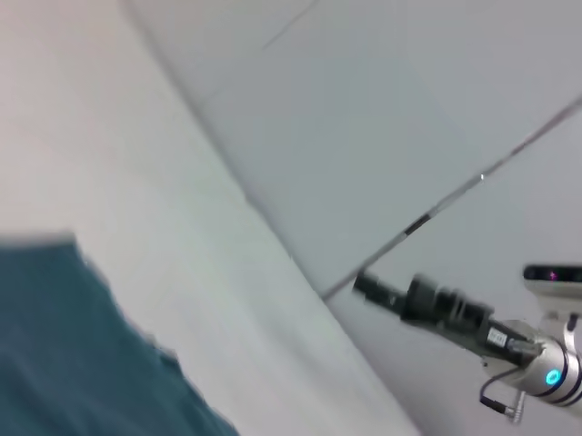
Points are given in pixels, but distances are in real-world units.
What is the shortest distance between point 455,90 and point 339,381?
0.435m

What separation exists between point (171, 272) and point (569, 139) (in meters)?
0.552

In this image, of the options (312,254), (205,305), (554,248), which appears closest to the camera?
(205,305)

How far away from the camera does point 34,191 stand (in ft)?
1.313

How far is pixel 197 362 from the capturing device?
42.6 centimetres

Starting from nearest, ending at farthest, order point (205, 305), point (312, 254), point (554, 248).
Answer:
point (205, 305)
point (554, 248)
point (312, 254)

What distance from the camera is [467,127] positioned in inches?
30.61

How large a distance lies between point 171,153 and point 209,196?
7.3cm

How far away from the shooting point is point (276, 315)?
0.635 meters

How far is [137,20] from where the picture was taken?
983 mm

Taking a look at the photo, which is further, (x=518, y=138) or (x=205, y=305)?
(x=518, y=138)

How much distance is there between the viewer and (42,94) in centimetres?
50.8

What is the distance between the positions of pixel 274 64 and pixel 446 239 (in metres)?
0.388

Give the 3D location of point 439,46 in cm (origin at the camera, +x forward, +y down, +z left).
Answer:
(79.8, -25.1, -22.0)

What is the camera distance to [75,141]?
0.506 meters

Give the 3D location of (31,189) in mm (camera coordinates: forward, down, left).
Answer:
(400, -23, 181)

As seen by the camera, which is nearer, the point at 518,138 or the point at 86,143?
the point at 86,143

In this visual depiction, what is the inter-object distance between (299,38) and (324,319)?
17.33 inches

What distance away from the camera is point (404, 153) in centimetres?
80.7

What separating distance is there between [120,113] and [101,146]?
0.369 ft

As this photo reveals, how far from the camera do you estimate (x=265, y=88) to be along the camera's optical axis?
0.895 metres

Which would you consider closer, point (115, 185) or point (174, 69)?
point (115, 185)

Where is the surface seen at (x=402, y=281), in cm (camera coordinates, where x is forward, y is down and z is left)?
(79.6, 8.5, -16.8)
